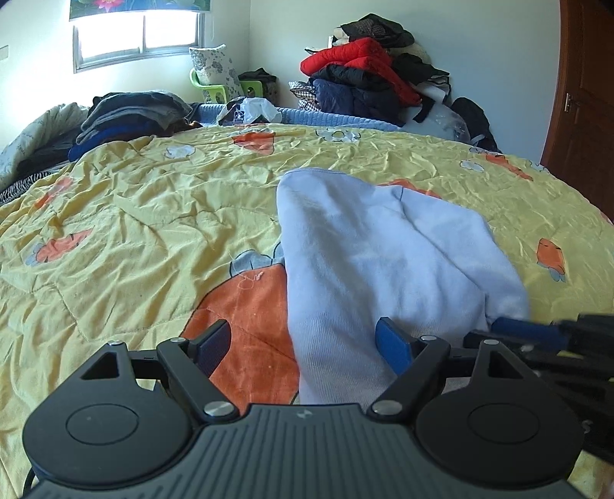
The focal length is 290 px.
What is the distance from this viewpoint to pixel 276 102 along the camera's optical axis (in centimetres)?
227.6

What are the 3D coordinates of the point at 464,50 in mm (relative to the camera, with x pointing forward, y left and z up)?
(1372, -1102, 1415)

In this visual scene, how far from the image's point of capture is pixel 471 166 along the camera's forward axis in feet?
1.643

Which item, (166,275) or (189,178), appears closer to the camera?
(166,275)

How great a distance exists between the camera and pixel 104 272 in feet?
0.691

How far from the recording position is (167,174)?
0.375 metres

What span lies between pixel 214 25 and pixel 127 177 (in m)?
2.430

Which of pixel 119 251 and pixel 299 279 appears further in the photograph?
pixel 119 251

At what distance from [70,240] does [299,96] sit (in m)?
1.521

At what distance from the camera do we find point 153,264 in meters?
0.225

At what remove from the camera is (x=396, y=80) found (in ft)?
4.270

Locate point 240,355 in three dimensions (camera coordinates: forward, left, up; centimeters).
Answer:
(16.3, 3.8, -6.0)

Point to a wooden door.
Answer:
(583, 95)

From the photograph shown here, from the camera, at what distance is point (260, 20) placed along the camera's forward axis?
79.16 inches

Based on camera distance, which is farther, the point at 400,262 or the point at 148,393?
the point at 400,262

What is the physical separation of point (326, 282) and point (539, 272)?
250mm

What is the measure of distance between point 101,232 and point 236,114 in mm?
599

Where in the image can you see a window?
(138, 35)

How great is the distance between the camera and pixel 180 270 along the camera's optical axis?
219 mm

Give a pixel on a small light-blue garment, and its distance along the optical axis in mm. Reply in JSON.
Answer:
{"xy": [369, 260], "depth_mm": 196}

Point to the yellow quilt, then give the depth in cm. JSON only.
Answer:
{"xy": [134, 215], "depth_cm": 29.0}
